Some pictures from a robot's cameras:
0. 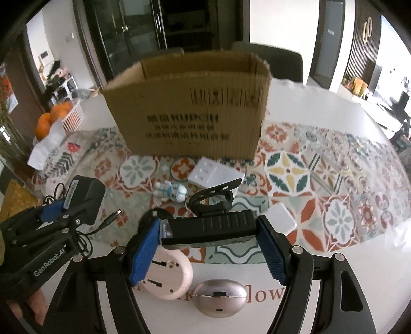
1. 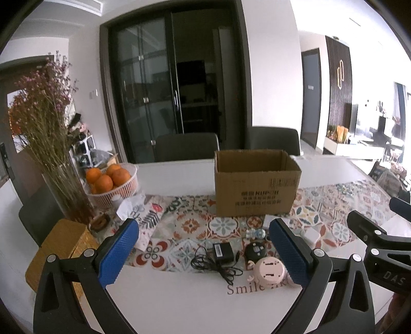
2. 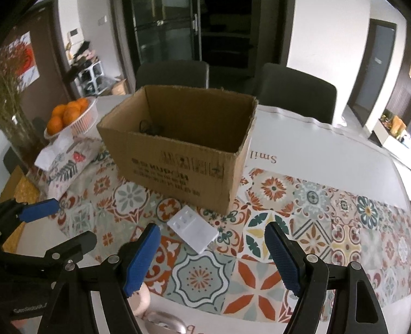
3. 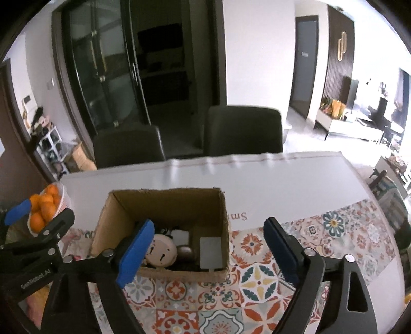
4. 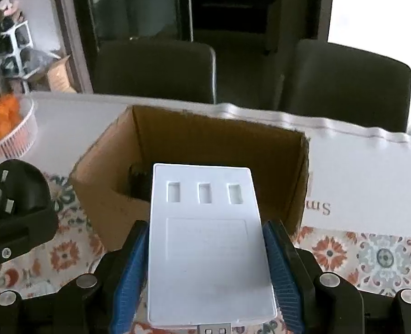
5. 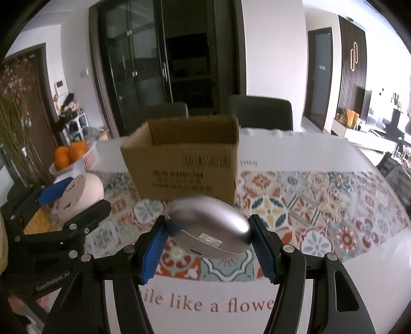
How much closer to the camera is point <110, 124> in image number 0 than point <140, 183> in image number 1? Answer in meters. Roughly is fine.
0.29
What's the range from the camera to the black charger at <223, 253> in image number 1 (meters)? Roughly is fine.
0.32
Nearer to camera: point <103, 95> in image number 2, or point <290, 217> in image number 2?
point <290, 217> in image number 2
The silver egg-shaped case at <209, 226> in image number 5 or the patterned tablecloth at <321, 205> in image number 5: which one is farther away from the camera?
patterned tablecloth
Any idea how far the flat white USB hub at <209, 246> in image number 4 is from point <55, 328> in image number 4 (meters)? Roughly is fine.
0.07
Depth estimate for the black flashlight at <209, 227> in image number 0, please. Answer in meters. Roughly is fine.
0.11
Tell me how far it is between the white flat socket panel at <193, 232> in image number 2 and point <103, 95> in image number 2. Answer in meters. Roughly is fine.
1.90
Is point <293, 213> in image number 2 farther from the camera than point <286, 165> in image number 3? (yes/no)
no
